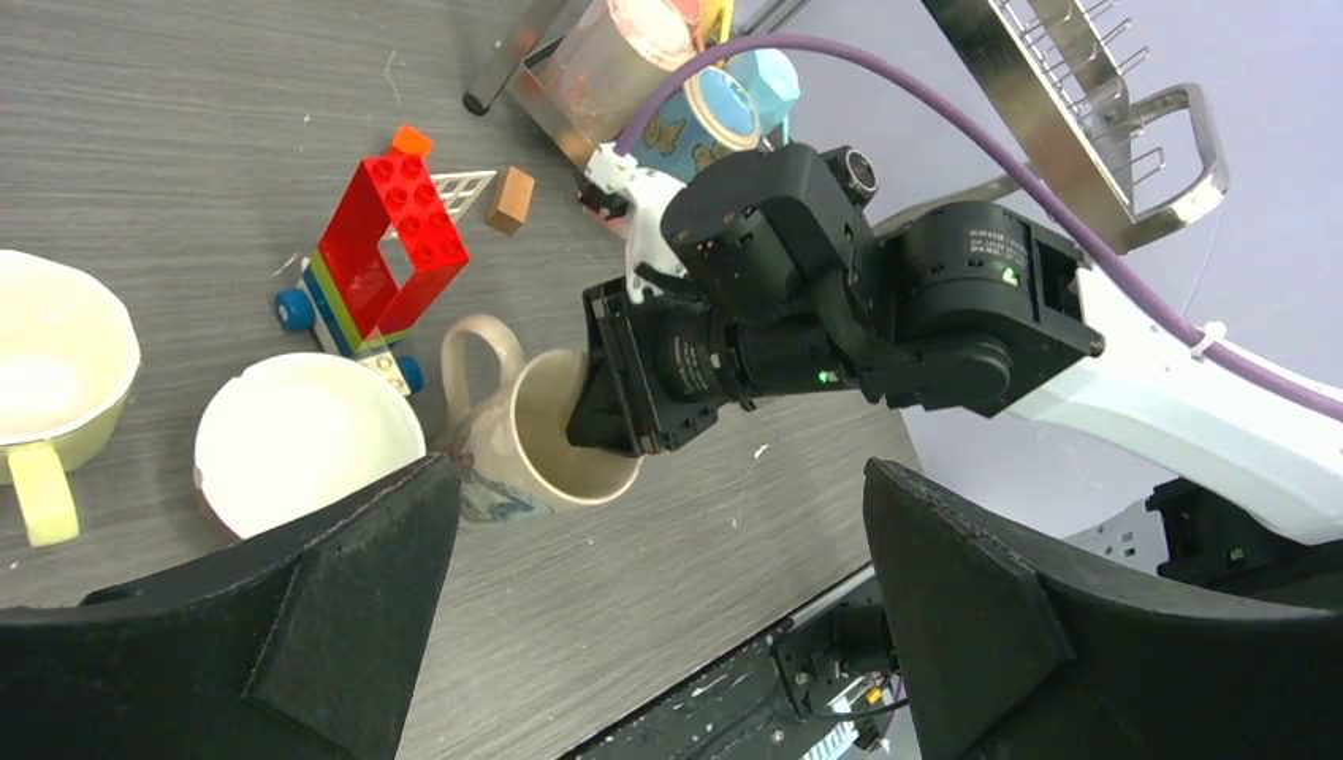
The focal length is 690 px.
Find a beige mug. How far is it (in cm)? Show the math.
Pixel: (67, 331)
Edges: (70, 268), (70, 539)
Apparent span = 539 - 268 = 271 px
Actual span ≈ 11.4 cm
Distance = focal length × actual span / apparent span = 690 × 11.4 / 271 = 29.0 cm
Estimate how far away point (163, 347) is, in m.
0.399
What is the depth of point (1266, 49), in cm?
62.0
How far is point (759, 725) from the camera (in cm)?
57.5
